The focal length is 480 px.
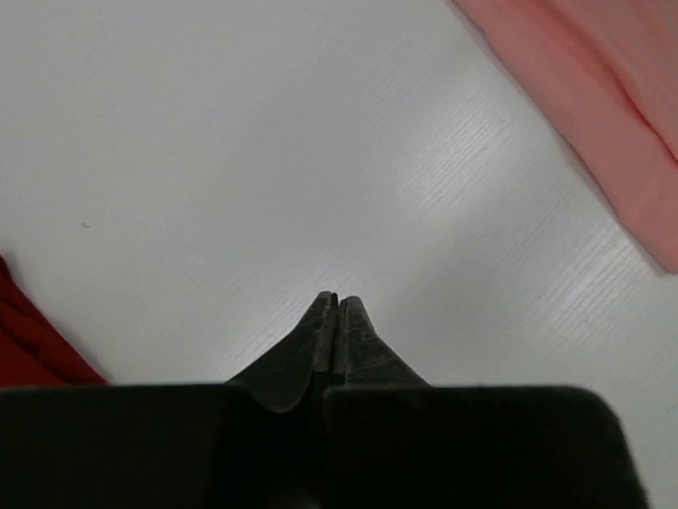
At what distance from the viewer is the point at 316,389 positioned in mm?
77

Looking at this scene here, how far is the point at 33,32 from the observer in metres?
0.36

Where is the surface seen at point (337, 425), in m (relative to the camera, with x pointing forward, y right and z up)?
(0.033, 0.000, -0.012)

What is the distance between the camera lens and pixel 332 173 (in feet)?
1.10

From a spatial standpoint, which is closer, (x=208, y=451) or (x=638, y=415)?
(x=208, y=451)

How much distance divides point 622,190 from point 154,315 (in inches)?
13.16

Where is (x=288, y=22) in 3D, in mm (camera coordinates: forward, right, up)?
(349, -37, 171)

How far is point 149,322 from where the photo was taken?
0.33 meters

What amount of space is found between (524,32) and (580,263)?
16.9 cm

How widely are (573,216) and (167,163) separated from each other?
289 mm

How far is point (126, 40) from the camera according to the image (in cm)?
35.6

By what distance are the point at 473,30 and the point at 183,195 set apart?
0.793ft

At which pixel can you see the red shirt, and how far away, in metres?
(6,330), 0.317 metres

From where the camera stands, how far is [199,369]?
1.073ft

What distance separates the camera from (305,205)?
333 millimetres

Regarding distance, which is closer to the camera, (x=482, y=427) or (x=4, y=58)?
(x=482, y=427)

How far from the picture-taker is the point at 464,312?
0.32 meters

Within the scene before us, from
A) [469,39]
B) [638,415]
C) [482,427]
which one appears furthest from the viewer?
[469,39]
